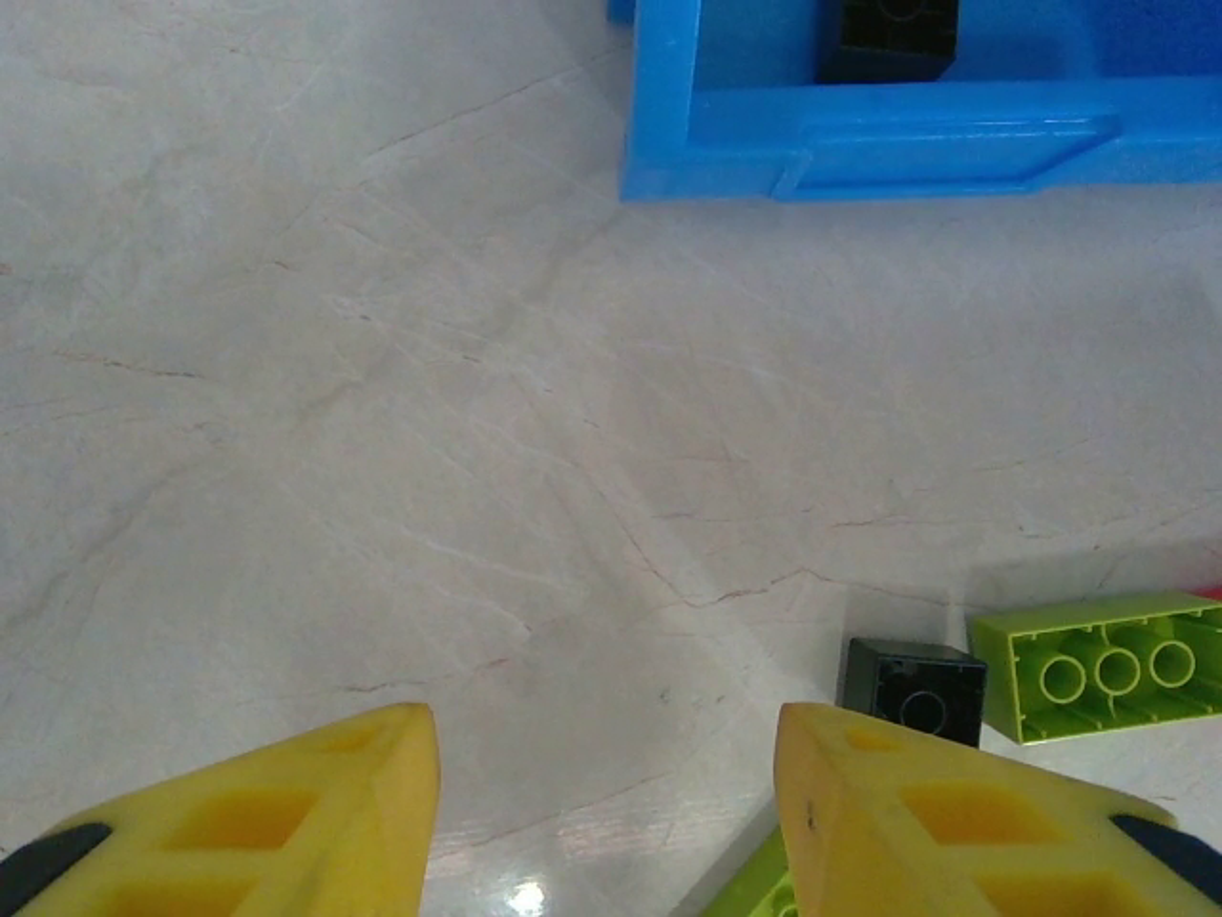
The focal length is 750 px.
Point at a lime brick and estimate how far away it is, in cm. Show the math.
Location: (1098, 663)
Edges: (1091, 600), (1111, 728)
Apparent size = sqrt((1111 - 1091)^2 + (728 - 600)^2) = 130 px
Real size: about 3.5 cm
Depth = focal length * real size / apparent size = 750 * 3.5 / 130 = 20.2 cm
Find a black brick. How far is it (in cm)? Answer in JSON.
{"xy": [913, 688], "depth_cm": 20.1}
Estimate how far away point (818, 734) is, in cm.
7.9
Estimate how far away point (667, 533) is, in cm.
22.0
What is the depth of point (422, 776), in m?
0.087
